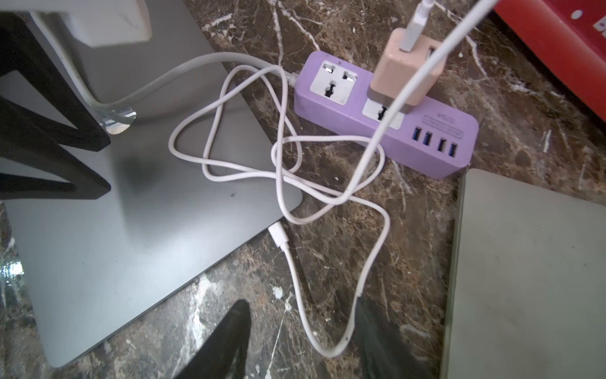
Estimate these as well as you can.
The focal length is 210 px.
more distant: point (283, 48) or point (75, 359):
Point (283, 48)
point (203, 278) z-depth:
17.6 cm
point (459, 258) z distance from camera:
17.3 cm
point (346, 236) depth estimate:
18.7 cm
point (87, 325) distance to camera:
15.4 cm
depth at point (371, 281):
17.9 cm
